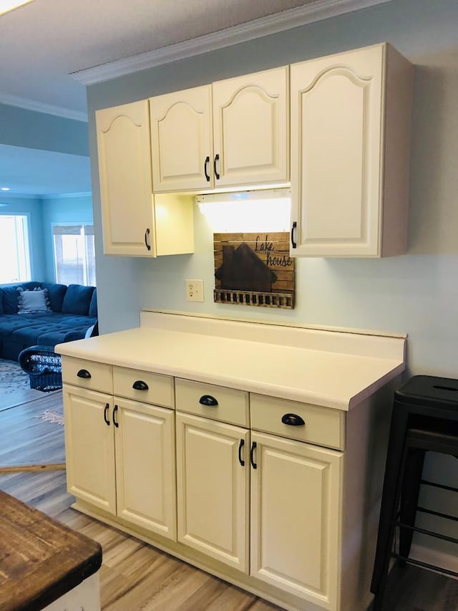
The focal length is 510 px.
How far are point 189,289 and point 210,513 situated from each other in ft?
4.00

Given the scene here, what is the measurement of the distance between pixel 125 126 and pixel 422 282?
1580 mm

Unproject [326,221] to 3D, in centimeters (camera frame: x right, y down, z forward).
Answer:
(38, -32, 197)

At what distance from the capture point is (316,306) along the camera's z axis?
237 centimetres

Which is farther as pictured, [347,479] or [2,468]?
[2,468]

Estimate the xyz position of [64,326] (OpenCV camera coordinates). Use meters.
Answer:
(-2.25, 0.28, 7.01)

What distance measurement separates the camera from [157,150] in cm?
243

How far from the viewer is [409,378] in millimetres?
2113

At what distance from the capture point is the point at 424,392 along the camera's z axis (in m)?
1.81

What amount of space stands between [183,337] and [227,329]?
0.25m

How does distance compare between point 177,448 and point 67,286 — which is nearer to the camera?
point 177,448

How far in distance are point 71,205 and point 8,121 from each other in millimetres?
4909

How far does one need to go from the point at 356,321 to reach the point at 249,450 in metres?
0.75

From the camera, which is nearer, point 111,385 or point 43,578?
point 43,578

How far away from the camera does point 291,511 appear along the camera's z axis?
1.87m

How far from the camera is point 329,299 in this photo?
2.33 metres

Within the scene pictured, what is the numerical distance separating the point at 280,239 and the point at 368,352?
26.6 inches

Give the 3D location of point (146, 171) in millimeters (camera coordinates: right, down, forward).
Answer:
(-402, -651, 2486)

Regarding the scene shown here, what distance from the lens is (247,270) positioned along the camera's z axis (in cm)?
259

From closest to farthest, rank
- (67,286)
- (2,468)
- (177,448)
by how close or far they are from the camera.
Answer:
(177,448) < (2,468) < (67,286)

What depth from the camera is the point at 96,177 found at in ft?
10.3

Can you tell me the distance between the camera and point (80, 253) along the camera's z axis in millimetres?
8211

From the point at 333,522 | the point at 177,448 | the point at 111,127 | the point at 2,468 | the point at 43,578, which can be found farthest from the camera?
the point at 2,468
